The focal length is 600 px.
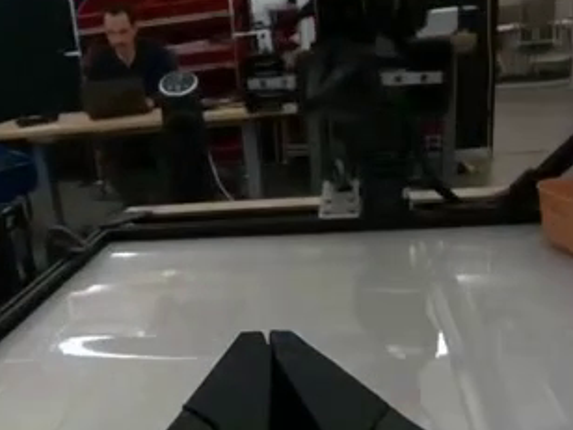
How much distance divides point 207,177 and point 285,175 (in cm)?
172.0

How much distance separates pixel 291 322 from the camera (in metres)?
0.53

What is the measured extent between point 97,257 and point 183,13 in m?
3.45

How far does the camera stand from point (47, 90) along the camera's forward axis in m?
4.27

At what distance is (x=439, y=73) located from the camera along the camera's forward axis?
1.702ft

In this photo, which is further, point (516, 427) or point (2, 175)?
point (2, 175)

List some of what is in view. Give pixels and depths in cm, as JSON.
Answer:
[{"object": "desk", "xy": [60, 127], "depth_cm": 319.0}]

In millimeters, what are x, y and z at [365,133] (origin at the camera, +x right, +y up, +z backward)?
(90, 95, -729)

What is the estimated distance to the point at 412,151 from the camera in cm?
73.1

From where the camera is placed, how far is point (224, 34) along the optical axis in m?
3.85

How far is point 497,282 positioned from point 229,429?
56.1 cm

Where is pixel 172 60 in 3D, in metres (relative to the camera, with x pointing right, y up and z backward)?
(-0.674, 0.897, -3.511)

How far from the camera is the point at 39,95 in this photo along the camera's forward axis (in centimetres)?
428.0

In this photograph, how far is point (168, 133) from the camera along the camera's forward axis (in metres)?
1.86

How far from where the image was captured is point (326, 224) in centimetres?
77.0

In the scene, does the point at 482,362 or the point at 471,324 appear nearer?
the point at 482,362

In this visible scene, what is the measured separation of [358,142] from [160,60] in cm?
299.6

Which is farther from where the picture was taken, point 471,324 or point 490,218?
point 490,218
